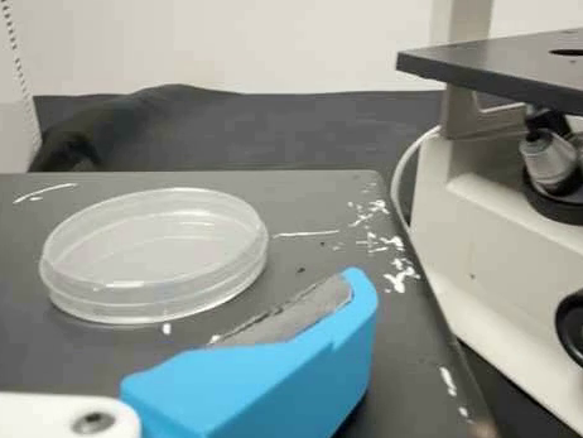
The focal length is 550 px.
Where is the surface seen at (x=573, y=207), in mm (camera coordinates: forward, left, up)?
(312, -160, 6)

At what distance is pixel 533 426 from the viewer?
0.312 m

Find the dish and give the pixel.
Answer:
(154,254)

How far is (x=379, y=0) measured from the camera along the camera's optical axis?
1.067m

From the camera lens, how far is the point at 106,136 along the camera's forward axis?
0.775 m

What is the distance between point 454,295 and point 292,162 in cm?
41.1

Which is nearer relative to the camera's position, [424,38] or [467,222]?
[467,222]

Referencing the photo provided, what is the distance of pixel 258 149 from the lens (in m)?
0.812

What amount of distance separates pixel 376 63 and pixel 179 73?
411mm

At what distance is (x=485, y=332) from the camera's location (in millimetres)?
369

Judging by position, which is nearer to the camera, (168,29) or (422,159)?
(422,159)

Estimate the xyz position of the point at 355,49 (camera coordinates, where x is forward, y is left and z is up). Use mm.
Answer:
(1104, -128, 339)

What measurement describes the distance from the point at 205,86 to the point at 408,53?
0.894 m

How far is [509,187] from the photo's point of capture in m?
0.367

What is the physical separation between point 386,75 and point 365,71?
44mm

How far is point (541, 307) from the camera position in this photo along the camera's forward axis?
1.076 feet

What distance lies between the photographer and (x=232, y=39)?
1128 mm

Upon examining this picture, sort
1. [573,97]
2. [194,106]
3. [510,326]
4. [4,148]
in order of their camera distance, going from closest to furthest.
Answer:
[573,97], [510,326], [4,148], [194,106]
